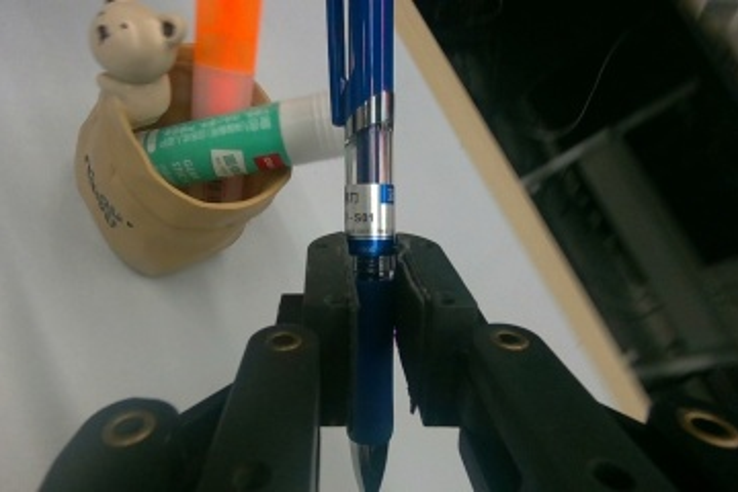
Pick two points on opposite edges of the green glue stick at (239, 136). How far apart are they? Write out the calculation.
Actual size ≈ 2.3 cm
Endpoints: (234, 113), (247, 173)
Size in pixels = √((247 - 234)² + (173 - 113)²) = 61 px
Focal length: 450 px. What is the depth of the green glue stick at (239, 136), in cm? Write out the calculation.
Depth = focal length · actual size / size in pixels = 450 · 2.3 / 61 = 17.0 cm
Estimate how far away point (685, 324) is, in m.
1.381
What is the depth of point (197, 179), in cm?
17.6
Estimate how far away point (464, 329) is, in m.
0.071
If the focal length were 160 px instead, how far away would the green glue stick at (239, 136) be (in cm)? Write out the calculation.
Depth = focal length · actual size / size in pixels = 160 · 2.3 / 61 = 6.0 cm
